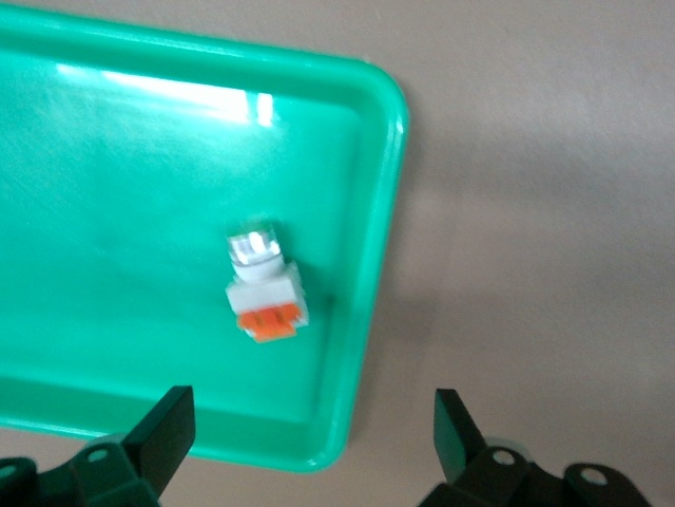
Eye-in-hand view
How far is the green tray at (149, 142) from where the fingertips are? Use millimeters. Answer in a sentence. The separation between the fingertips and the green tray at (149, 142) measures 171 millimeters.
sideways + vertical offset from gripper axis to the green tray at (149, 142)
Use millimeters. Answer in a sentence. It's 97 millimeters to the left and 121 millimeters up in the gripper's frame.
